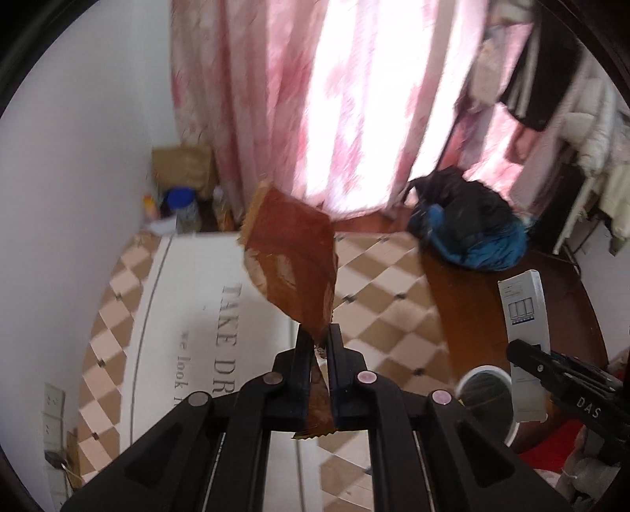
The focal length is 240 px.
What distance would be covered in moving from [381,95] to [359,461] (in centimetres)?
93.5

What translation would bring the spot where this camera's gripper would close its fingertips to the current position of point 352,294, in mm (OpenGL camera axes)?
(52, -5, -221)

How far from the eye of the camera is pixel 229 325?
0.308 meters

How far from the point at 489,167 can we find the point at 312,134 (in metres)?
1.016

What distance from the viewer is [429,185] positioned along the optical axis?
3.173 feet

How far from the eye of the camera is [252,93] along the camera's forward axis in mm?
564

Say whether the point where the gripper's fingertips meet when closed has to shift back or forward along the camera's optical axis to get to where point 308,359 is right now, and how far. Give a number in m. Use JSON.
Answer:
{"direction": "back", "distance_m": 0.043}

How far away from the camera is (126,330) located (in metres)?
0.278

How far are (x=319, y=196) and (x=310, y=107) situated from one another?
428 mm

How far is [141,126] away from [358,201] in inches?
39.54

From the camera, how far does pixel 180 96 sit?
2.151 feet

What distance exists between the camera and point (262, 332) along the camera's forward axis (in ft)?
1.006

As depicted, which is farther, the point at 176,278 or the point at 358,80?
the point at 358,80

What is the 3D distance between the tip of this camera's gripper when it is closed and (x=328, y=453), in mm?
201

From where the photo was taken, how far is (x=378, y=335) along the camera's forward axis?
1.033 ft

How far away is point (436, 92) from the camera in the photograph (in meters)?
0.612

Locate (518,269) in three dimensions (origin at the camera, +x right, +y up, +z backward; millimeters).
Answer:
(1113, -9, -1002)

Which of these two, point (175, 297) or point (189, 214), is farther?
point (189, 214)

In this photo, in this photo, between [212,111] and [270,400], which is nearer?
[270,400]

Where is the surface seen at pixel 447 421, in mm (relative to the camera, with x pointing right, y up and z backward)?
(35, -42, -49)

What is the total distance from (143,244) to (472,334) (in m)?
1.062

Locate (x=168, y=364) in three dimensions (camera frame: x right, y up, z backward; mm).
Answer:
(-200, -130, -262)

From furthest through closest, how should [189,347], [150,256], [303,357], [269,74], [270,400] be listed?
1. [269,74]
2. [150,256]
3. [189,347]
4. [303,357]
5. [270,400]

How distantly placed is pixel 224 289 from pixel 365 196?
83.0 cm

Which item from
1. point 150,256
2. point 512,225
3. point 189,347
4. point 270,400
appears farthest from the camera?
point 512,225

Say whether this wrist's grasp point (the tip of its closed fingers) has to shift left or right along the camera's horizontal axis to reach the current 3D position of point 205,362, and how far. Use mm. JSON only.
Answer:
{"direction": "left", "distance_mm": 144}

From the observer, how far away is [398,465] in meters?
0.038
